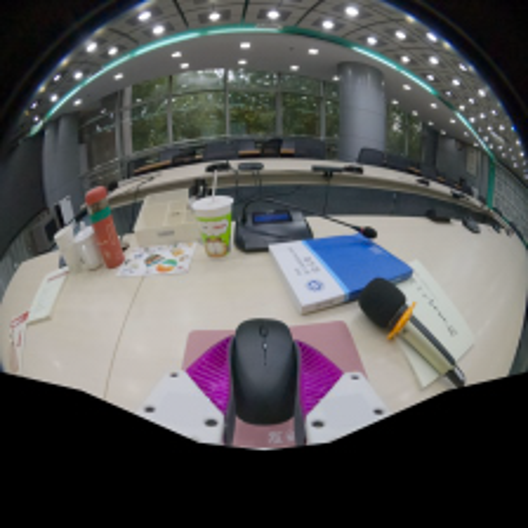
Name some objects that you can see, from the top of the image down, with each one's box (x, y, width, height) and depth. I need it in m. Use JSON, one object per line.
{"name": "red thermos bottle", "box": [85, 186, 40, 83], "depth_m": 0.364}
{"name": "beige storage box", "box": [134, 189, 66, 59], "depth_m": 0.553}
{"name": "green and white cup", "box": [191, 196, 42, 61], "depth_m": 0.409}
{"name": "black conference microphone", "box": [240, 196, 137, 42], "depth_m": 0.486}
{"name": "blue and white book", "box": [269, 233, 143, 81], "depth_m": 0.397}
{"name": "colorful sticker sheet", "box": [118, 243, 78, 33], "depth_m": 0.481}
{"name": "black conference microphone", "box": [358, 278, 109, 109], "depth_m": 0.277}

